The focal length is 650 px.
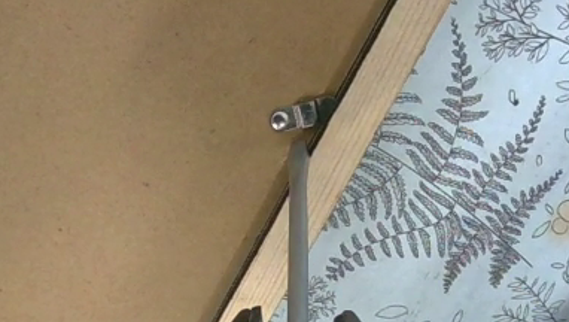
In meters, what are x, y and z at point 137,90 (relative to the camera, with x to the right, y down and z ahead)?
(-0.046, -0.022, 0.209)

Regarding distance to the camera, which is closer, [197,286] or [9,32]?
[9,32]

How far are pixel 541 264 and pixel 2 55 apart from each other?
200 mm

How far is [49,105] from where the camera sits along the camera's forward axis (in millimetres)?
207

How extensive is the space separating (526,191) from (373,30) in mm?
83

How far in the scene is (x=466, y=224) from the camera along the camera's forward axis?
0.23m

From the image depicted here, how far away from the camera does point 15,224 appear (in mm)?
212

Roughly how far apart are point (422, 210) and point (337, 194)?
0.04m

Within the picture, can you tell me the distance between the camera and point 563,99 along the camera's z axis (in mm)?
231

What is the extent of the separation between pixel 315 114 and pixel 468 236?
2.97 inches

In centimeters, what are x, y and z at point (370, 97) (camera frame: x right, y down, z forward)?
(2.8, -2.0, 21.3)

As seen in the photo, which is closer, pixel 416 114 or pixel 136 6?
pixel 136 6

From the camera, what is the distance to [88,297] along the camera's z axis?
221mm

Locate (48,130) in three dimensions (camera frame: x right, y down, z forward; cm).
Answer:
(-7.5, -0.9, 20.8)

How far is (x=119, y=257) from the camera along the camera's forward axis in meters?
0.22

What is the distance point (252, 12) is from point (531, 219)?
0.12 metres

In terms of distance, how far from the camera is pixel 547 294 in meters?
0.24

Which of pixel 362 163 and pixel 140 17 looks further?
pixel 362 163

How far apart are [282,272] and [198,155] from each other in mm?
48

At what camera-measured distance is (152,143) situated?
8.38 inches

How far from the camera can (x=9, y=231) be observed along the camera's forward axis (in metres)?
0.21
